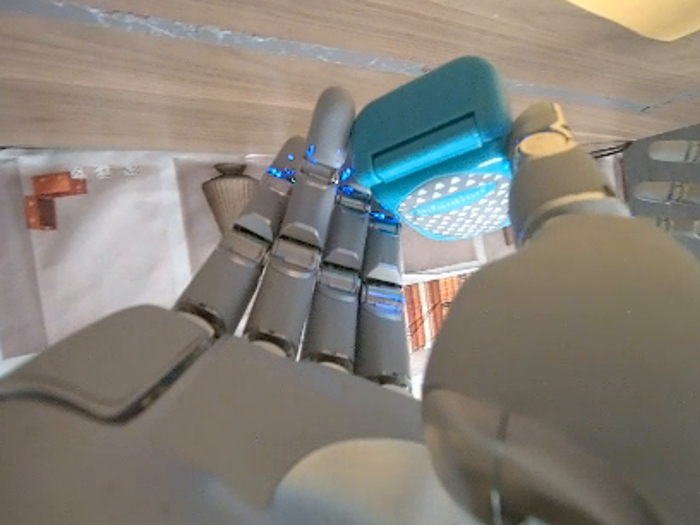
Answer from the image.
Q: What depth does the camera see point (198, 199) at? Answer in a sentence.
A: Point (198, 199) lies at roughly 46.2 centimeters from the camera.
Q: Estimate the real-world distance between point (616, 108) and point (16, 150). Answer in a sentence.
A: From point (616, 108) to point (16, 150) it is 69.9 centimeters.
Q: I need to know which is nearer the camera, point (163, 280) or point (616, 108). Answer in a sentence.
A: Point (163, 280) and point (616, 108) differ in depth, and the closer of them is point (163, 280).
